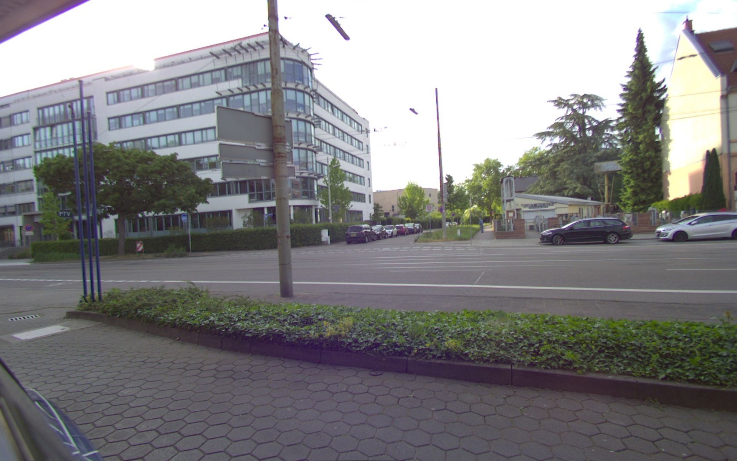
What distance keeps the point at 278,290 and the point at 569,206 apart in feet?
124

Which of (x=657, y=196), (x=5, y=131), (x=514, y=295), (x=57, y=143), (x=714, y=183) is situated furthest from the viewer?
(x=5, y=131)

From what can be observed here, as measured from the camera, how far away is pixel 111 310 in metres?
7.15

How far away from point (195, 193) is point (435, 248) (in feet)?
69.1

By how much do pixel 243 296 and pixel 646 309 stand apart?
884cm

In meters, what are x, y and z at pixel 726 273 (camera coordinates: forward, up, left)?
(9.84, -1.10, -9.35)

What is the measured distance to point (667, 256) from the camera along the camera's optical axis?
1361 centimetres

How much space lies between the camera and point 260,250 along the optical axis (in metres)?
32.3

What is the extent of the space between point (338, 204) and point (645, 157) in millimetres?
31625

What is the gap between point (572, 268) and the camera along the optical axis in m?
12.0

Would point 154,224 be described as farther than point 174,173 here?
Yes

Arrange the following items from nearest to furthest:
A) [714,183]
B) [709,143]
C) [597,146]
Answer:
[714,183] → [709,143] → [597,146]

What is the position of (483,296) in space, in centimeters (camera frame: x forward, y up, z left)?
(837, -142, -263)

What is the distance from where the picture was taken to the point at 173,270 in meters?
19.7

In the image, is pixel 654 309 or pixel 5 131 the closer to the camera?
pixel 654 309

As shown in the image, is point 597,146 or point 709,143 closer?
point 709,143

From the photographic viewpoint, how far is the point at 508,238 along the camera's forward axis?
28408 millimetres

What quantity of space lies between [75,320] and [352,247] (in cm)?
2361

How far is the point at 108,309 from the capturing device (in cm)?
716

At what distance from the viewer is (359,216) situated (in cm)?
6683

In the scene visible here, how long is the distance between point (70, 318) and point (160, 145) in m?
43.9

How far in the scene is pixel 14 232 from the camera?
2132 inches

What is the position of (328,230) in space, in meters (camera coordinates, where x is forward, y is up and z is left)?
(35.14, -0.12, 3.18)
